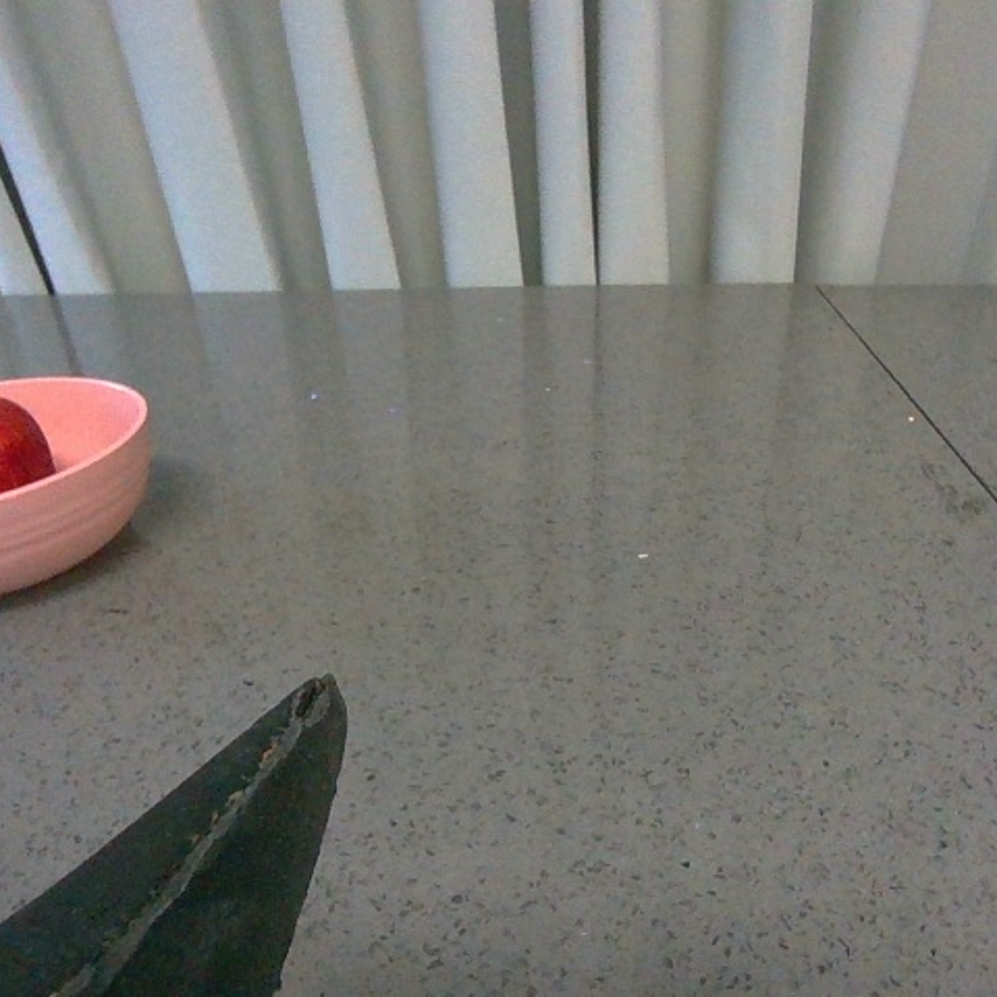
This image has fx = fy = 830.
measured fingertip distance to the bowl seen at column 28, row 509: 287 millimetres
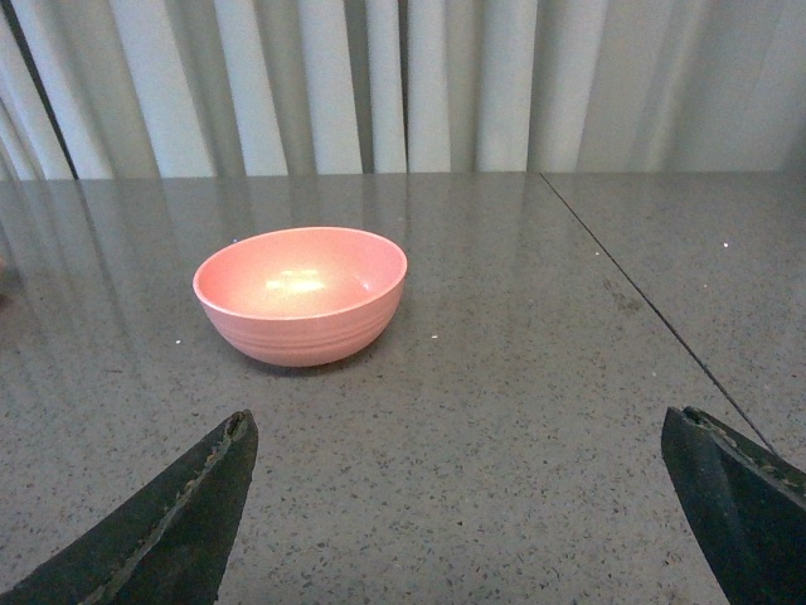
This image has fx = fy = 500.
measured fingertip distance to the bowl seen at column 304, row 295: 302 millimetres
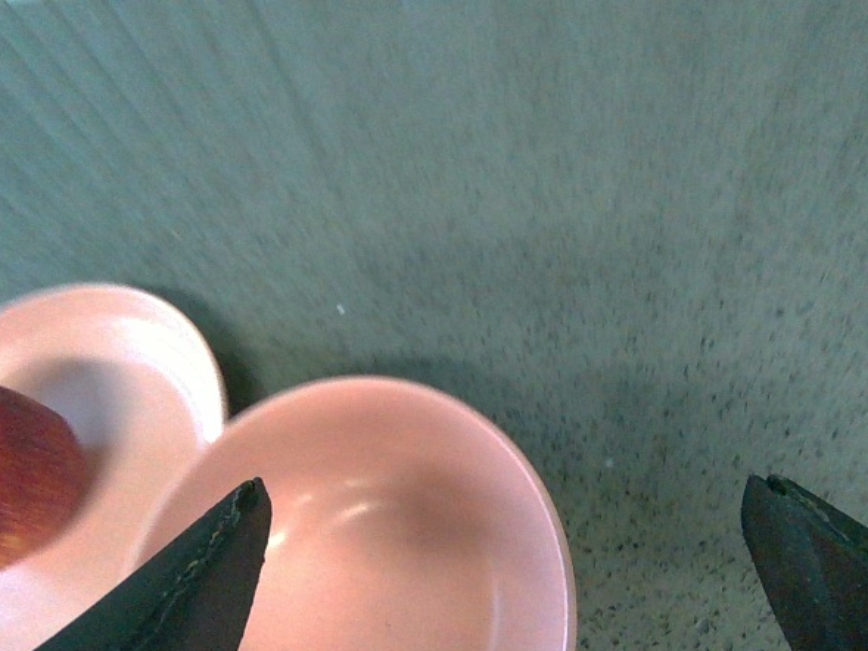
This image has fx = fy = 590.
measured fingertip distance to the bowl seen at column 394, row 545: 126 millimetres
